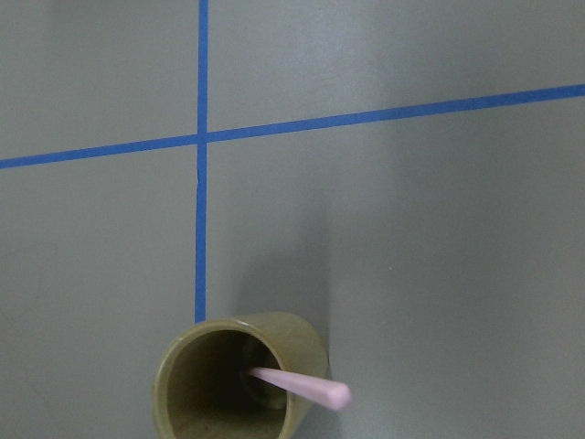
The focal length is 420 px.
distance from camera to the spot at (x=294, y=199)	36.9 centimetres
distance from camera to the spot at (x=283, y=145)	38.0 centimetres
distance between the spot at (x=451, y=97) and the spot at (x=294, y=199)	15.7 centimetres
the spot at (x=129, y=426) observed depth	36.5 centimetres
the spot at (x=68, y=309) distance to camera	39.9 centimetres
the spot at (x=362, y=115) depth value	36.9 centimetres
